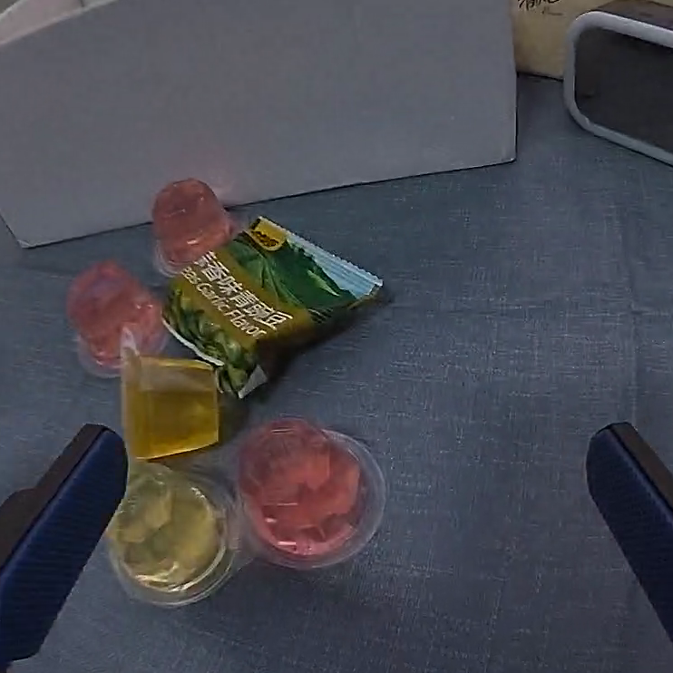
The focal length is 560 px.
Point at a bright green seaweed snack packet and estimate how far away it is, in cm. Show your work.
Pixel: (268, 291)
Edges: (192, 350), (323, 249)
Size in the image = √((323 - 192)² + (350 - 249)²) = 165 px
Physical size ≈ 6.3 cm
Depth = focal length · physical size / size in the image = 560 · 6.3 / 165 = 21.4 cm
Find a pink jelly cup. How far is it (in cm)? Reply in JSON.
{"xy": [314, 492], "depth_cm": 15.2}
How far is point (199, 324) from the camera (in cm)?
19.0
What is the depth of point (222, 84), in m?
0.231
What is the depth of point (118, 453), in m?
0.103
